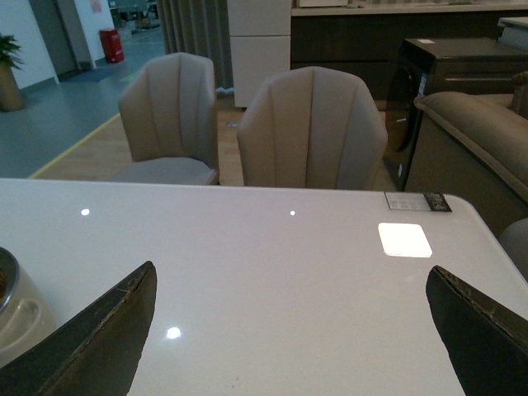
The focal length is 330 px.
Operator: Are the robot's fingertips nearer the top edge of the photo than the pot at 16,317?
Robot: Yes
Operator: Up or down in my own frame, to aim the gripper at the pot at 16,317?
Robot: Down
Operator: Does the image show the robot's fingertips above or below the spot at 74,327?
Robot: Above
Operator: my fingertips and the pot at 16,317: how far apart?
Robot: Approx. 39.4 cm
